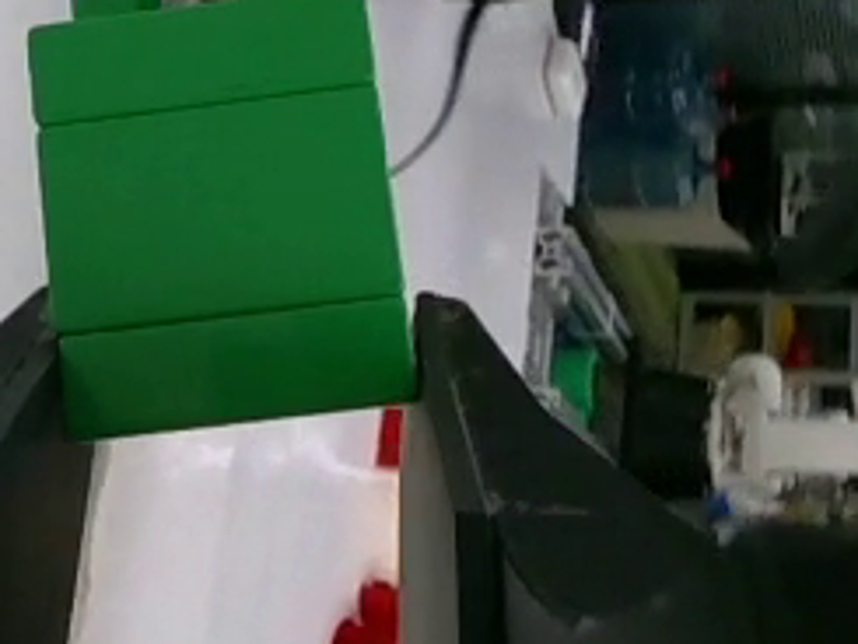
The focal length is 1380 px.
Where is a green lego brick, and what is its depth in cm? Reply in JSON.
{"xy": [316, 358], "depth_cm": 12.4}
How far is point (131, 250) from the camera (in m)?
0.13
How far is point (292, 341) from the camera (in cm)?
12.4
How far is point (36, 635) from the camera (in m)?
0.12
